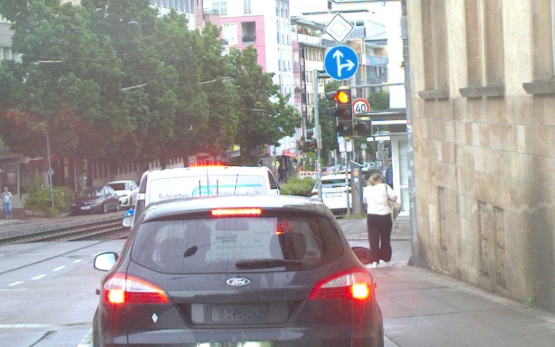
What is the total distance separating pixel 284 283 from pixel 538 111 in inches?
396

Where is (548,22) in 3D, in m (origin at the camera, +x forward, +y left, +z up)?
(19.79, -2.78, 1.54)

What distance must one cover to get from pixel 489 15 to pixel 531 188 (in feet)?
13.4

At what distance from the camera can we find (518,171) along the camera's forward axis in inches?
888

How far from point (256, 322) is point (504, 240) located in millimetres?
13540

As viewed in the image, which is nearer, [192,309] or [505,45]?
[192,309]

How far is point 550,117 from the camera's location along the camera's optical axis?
783 inches

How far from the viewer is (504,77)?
23347mm

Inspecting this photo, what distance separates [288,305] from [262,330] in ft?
0.68

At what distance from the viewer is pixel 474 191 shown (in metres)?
26.8

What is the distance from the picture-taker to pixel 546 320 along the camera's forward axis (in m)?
18.2

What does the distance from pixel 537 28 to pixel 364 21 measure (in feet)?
40.0

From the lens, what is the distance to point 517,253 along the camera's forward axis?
23.2 meters

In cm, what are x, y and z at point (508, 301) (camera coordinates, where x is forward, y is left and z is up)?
(2113, -254, -140)

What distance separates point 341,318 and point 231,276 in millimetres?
685

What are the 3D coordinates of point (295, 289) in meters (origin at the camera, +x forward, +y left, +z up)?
(11.11, -0.11, -0.67)

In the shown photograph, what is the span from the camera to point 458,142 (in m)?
28.2

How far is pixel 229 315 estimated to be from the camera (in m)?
11.1

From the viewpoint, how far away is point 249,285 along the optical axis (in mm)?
11125
